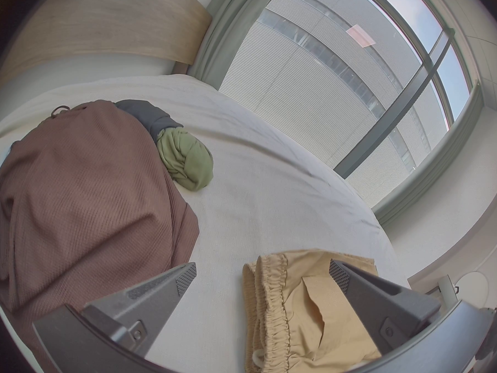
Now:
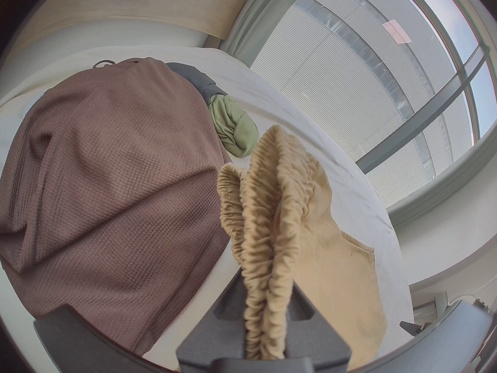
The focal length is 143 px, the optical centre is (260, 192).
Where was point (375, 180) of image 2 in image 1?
[356, 182]
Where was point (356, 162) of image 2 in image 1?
[334, 168]
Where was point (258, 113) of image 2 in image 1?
[220, 138]
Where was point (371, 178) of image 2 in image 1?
[351, 181]
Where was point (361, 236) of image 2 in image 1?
[345, 248]
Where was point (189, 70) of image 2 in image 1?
[140, 106]
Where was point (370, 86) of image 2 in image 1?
[338, 93]
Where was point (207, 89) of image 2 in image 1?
[155, 124]
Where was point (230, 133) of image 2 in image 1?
[180, 168]
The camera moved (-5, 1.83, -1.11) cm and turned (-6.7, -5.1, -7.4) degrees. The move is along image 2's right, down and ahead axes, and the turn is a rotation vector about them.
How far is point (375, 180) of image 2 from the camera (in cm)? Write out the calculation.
In image 1: (356, 182)
Lens distortion: too large to triangulate
Estimated depth ≈ 125.2 cm
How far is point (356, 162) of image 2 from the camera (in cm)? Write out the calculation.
In image 1: (334, 168)
Lens distortion: too large to triangulate
Estimated depth ≈ 128.1 cm
